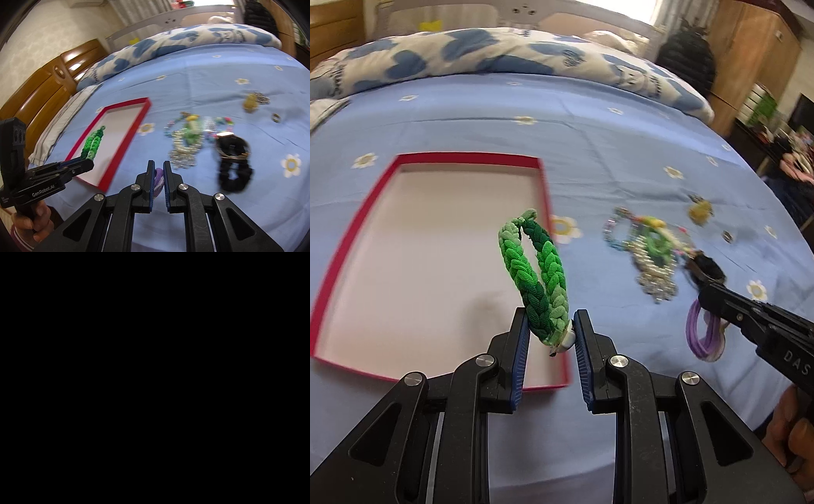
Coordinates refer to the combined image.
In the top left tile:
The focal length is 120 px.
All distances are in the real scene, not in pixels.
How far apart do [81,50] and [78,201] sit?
1624mm

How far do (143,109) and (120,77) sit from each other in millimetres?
587

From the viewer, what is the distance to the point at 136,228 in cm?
13.3

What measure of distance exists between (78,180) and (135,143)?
183 mm

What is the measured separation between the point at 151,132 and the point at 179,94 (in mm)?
153

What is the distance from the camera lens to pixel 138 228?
0.133 m

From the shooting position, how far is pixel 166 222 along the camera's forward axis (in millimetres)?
129

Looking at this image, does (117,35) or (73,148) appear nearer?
(73,148)

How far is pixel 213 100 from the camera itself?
0.271 meters

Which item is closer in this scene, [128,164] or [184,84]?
[128,164]

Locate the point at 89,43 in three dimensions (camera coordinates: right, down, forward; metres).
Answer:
(-0.930, -1.246, 1.093)

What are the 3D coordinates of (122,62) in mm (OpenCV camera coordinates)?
(-270, -558, 797)

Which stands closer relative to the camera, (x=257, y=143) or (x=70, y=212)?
(x=257, y=143)

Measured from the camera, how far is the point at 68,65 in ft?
2.836

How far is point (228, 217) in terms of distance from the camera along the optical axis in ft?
0.154

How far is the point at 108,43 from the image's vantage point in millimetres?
1323

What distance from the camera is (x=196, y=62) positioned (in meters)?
0.475
